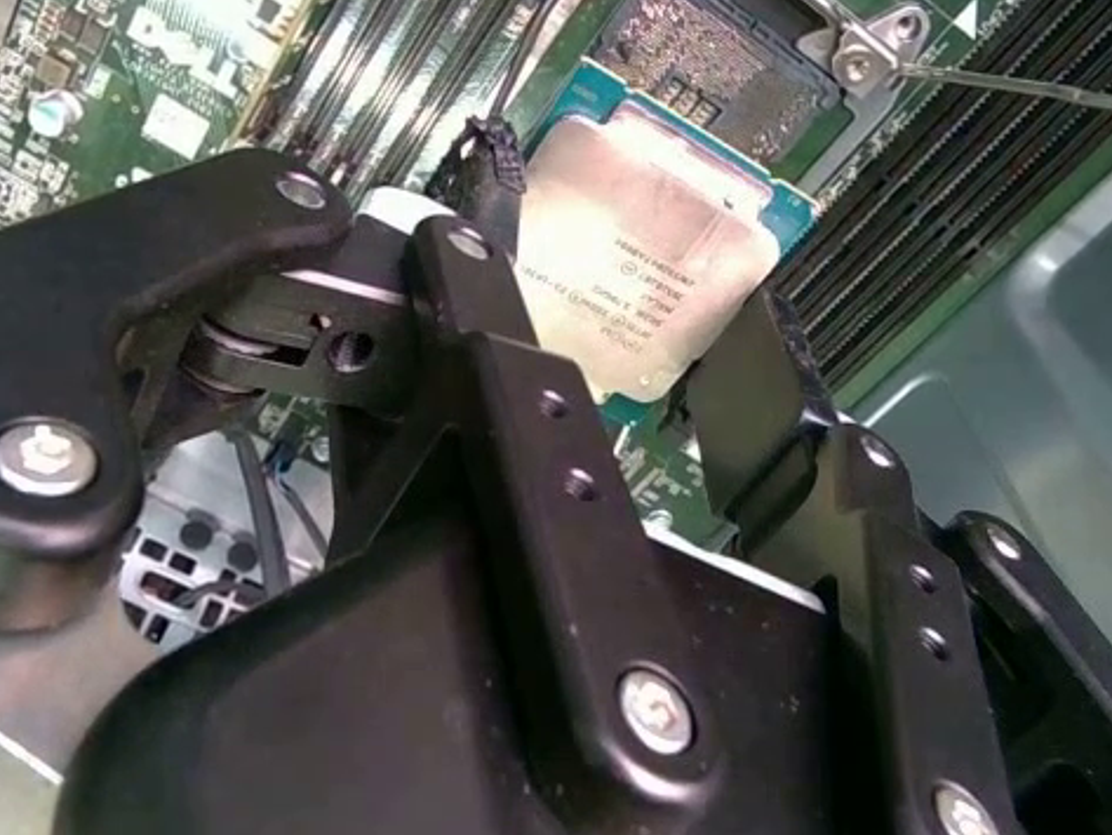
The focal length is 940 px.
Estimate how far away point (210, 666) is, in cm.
5.9
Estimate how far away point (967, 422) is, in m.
0.221
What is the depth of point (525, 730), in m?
0.064
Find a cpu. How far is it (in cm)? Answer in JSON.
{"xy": [678, 252], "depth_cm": 15.1}
